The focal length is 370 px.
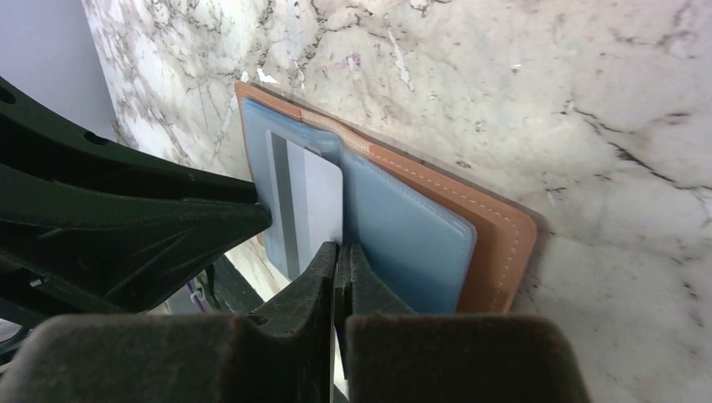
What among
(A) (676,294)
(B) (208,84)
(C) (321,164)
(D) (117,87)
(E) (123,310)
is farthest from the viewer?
(D) (117,87)

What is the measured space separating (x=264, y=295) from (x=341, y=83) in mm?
196

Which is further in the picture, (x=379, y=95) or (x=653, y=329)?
(x=379, y=95)

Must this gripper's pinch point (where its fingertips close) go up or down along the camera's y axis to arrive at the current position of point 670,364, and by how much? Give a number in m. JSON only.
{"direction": "down", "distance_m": 0.017}

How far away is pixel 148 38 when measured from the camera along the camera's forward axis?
0.30 m

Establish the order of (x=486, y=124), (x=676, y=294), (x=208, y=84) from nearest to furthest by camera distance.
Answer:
(x=676, y=294) < (x=486, y=124) < (x=208, y=84)

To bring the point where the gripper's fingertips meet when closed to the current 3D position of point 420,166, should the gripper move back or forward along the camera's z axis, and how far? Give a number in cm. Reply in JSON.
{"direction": "back", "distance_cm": 3.6}

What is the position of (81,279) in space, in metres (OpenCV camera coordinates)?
(-0.114, 0.031, 0.149)

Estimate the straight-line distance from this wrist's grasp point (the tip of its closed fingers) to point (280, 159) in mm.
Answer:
52

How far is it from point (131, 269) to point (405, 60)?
0.482 ft

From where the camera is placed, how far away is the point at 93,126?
583 millimetres

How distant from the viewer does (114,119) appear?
595 millimetres

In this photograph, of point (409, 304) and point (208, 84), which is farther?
point (208, 84)

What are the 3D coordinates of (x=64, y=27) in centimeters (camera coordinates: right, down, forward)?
(-41.1, -24.7, 50.2)

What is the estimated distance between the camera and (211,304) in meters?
0.43

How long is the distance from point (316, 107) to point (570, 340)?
11.8 centimetres

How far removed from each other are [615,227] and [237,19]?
17.8cm

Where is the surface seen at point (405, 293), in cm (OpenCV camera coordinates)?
(1.7, 3.2, 12.9)

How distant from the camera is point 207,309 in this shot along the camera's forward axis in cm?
46.9

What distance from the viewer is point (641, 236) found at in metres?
0.07

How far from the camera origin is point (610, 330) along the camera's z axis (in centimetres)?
8.6

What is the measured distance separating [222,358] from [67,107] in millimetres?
695

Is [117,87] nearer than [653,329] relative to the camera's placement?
No

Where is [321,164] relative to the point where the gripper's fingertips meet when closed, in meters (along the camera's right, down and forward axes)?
(-0.008, -0.034, -0.005)

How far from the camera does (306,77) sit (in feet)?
0.48

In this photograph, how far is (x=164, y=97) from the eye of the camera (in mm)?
315

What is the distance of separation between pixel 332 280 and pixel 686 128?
8.4cm
